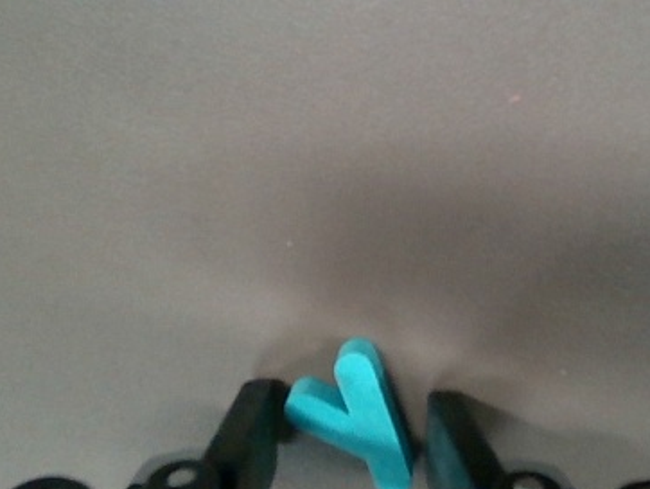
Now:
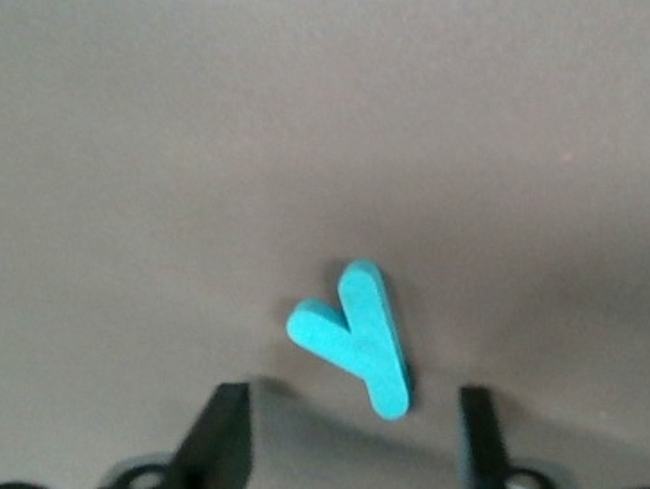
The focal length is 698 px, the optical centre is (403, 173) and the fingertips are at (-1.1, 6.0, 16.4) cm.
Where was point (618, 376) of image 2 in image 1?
[612, 369]
